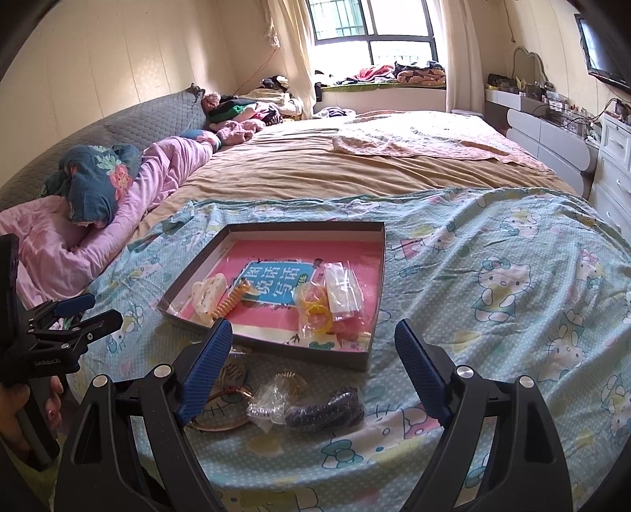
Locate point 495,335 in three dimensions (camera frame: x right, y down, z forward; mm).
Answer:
(208, 87, 208)

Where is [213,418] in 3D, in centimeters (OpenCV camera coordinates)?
(-10.8, 17.2, 20.4)

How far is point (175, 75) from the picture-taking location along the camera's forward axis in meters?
1.515

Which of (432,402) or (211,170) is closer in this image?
(432,402)

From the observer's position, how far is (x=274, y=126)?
164.0 cm

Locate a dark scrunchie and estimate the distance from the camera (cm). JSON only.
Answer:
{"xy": [327, 408], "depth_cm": 18.2}

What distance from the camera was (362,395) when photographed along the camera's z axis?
209 millimetres

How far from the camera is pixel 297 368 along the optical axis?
0.248 metres

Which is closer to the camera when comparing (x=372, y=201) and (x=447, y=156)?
(x=372, y=201)

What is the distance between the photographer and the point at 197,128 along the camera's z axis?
5.621ft

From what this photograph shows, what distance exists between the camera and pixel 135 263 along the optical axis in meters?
0.488

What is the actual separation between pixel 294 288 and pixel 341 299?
87 millimetres

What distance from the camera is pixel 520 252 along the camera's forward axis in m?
0.281

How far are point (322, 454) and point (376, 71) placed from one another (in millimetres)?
3281

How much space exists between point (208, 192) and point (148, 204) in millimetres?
258

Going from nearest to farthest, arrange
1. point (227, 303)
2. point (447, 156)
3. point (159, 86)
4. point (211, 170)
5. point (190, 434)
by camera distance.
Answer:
1. point (190, 434)
2. point (227, 303)
3. point (447, 156)
4. point (211, 170)
5. point (159, 86)

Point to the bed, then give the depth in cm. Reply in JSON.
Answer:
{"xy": [493, 315], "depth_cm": 22.9}

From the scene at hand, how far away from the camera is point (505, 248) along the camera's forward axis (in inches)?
11.62

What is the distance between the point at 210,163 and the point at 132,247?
0.791 meters
